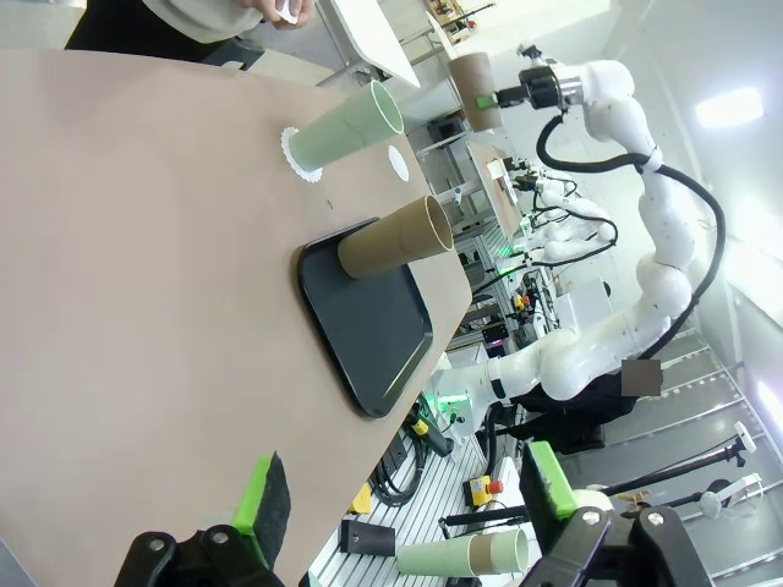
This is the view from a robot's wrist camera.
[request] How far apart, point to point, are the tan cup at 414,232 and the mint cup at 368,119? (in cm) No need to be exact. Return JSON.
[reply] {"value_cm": 17}
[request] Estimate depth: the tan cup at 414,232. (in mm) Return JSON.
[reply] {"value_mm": 593}
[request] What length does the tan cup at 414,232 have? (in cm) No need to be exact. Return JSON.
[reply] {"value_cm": 17}
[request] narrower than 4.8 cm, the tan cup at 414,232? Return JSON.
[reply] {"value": false}
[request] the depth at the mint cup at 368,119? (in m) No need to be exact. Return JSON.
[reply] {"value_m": 0.58}
